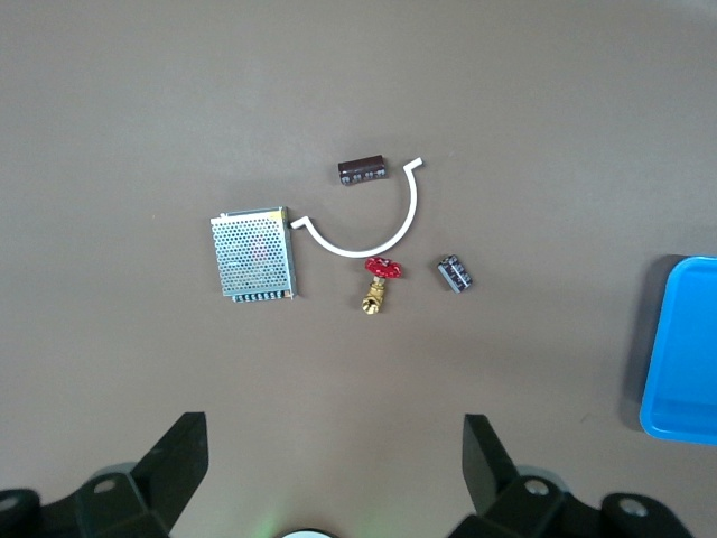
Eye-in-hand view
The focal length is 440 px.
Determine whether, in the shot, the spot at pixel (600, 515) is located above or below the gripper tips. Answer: Below.
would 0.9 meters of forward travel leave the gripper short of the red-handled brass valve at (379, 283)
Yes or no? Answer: No.
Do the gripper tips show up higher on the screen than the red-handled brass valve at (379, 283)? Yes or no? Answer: No.
